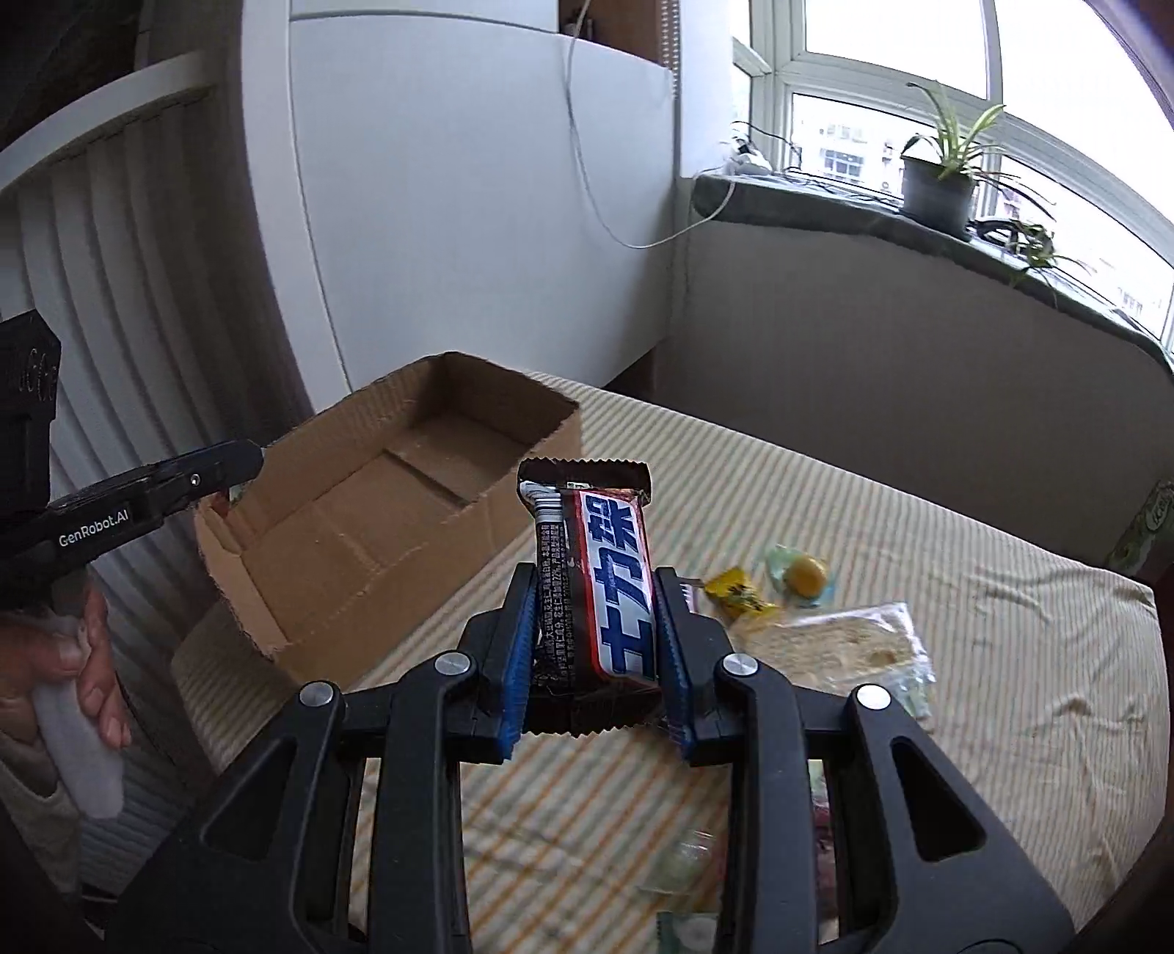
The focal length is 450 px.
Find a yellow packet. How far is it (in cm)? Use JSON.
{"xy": [731, 588], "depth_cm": 25.7}
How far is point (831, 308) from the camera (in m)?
0.62
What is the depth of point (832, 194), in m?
0.56
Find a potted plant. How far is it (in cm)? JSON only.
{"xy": [931, 194], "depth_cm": 46.3}
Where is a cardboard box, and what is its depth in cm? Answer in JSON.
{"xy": [376, 508], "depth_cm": 31.4}
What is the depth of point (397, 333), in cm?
35.6
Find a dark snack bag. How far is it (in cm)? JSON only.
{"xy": [593, 677], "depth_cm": 9.2}
